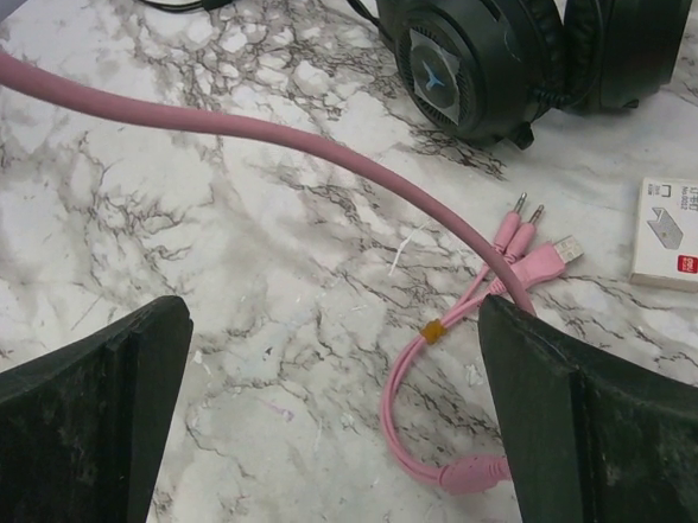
Which lateral direction decreases the gripper's distance from the small white box at (673, 205)?
(1) left
(2) right
2

with the small white box at (673, 205) as reference, is the black headphones up or down in the image
(1) down
(2) up
2

Toward which side of the picture must the black headphones be pushed to come into line with the gripper?
(1) left
(2) right
1

Would moving the gripper ahead by 0.06 m carry its fingertips past the black headphones?
(1) No
(2) Yes
1

